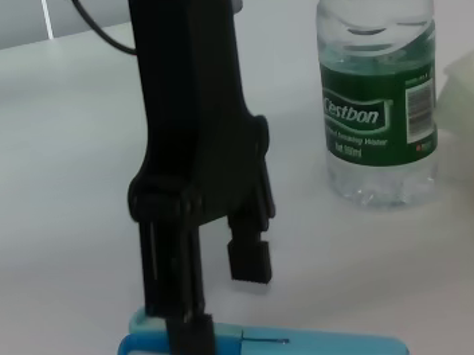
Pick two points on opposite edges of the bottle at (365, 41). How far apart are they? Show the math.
Physical span ≈ 5.7 cm
Opposite edges: (319, 43), (434, 40)
Apparent span = √((434 - 319)² + (43 - 40)²) = 115 px
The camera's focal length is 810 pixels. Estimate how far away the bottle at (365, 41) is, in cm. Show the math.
Depth = focal length · physical span / apparent span = 810 · 5.7 / 115 = 40.1 cm
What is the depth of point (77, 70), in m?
0.74
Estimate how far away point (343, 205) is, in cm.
46.5
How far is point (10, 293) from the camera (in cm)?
43.5
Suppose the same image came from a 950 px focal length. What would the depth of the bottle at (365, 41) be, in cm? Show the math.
Depth = focal length · physical span / apparent span = 950 · 5.7 / 115 = 47.1 cm
